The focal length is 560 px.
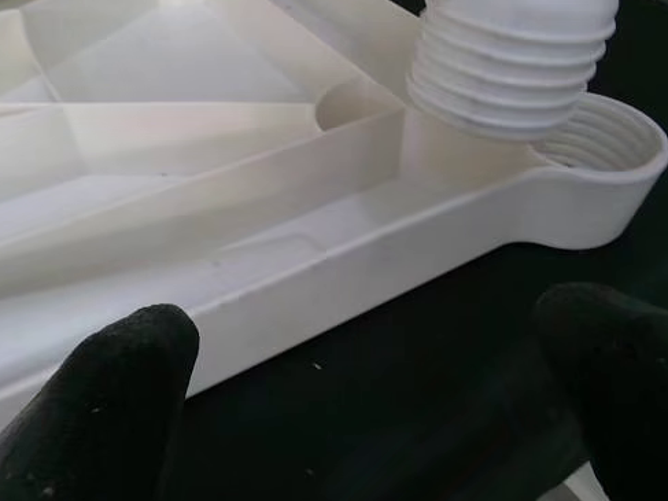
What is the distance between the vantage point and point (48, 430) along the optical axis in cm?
6.3

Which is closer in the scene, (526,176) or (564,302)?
(564,302)

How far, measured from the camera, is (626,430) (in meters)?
0.08

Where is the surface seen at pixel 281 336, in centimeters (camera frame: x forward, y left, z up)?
(16.4, 1.5, -2.5)

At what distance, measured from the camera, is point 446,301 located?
18.5 centimetres

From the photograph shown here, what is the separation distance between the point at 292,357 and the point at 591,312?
101 millimetres

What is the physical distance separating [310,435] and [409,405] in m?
0.03

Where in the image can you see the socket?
[601, 142]

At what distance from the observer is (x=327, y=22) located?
311mm

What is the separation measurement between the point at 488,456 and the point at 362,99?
0.14 m

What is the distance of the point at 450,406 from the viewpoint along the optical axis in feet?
0.53

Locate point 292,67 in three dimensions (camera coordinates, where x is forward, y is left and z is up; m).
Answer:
(0.259, 0.019, 0.085)

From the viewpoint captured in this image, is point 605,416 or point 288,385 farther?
point 288,385

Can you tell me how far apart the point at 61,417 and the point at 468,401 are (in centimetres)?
12.4

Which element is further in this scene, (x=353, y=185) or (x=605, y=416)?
(x=353, y=185)

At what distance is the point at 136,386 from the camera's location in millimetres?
77

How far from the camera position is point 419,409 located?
162 millimetres

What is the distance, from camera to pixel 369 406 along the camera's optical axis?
16.2cm
